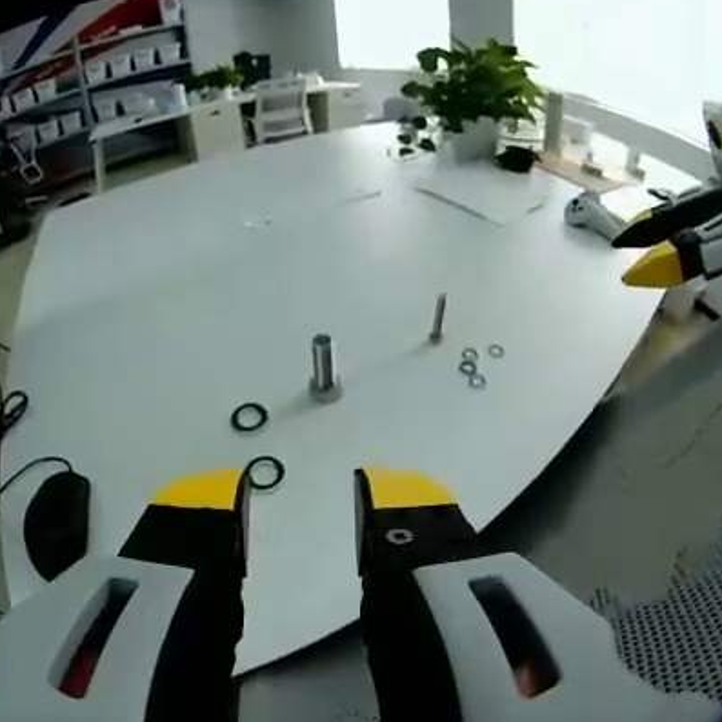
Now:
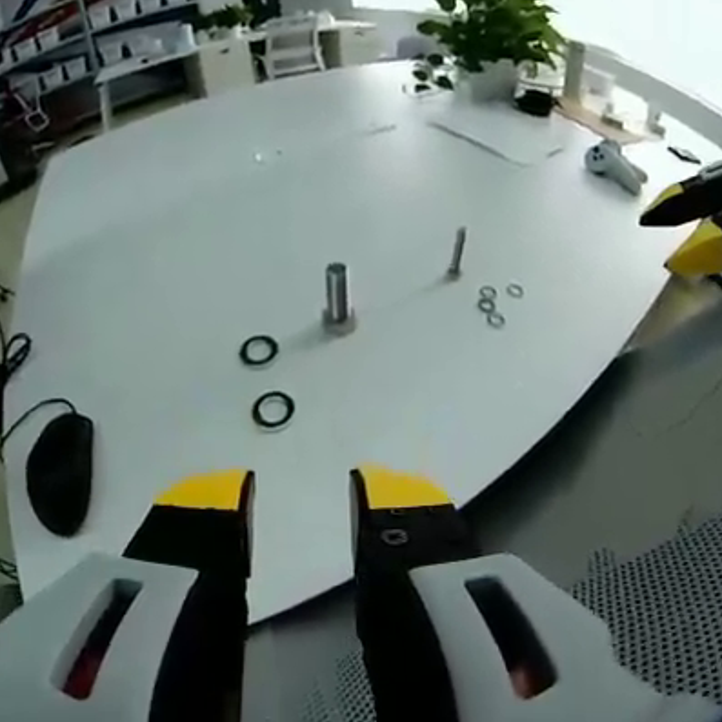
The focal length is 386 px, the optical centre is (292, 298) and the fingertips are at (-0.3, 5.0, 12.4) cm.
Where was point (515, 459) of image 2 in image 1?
[503, 508]
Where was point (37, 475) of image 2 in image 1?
[35, 529]
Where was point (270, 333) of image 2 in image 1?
[259, 401]
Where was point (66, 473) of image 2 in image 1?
[64, 530]
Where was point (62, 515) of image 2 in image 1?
[59, 566]
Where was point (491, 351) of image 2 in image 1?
[473, 410]
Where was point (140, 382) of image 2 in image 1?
[135, 445]
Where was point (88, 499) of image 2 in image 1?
[84, 551]
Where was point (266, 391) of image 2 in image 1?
[256, 455]
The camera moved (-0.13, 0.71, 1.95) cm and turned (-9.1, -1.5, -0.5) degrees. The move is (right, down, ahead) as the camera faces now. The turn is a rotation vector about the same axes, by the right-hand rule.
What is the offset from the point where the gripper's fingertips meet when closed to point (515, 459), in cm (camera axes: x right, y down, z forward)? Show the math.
Match in image 1: (503, 508)
Lens distortion: too large to triangulate
Depth by eye ~ 24.4 cm
Right of the camera ~ 17.3 cm
Down from the camera ~ 12.5 cm
Offset = (right, down, depth) - fingertips = (17.3, 12.5, 24.4) - (-0.3, 5.0, 12.4) = (17.6, 7.5, 12.0) cm
Between the fingers? no
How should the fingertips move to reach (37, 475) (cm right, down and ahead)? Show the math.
Match in image 1: (35, 529)
Lens distortion: too large to triangulate
Depth by eye ~ 24.5 cm
Right of the camera ~ -21.4 cm
Down from the camera ~ 14.8 cm
Offset = (right, down, depth) - fingertips = (-21.4, 14.8, 24.5) - (-0.3, 5.0, 12.4) = (-21.1, 9.8, 12.1) cm
Between the fingers? no
